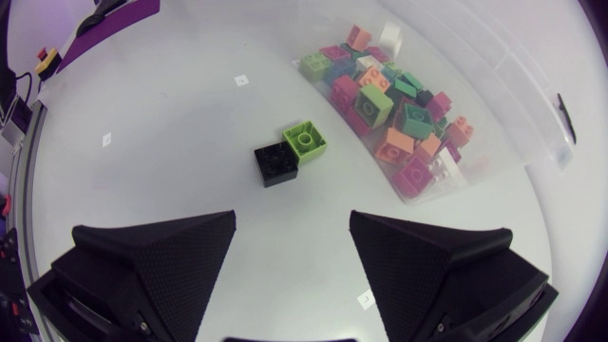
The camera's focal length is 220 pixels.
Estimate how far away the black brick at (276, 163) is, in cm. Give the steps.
Physical span ≈ 3.6 cm
Opposite edges: (259, 169), (297, 156)
Apparent span = √((297 − 259)² + (169 − 156)²) = 40 px
Distance from the camera = focal length × physical span / apparent span = 220 × 3.6 / 40 = 19.8 cm
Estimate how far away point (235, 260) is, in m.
0.17
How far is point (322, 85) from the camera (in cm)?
24.3
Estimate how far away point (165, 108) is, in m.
0.23
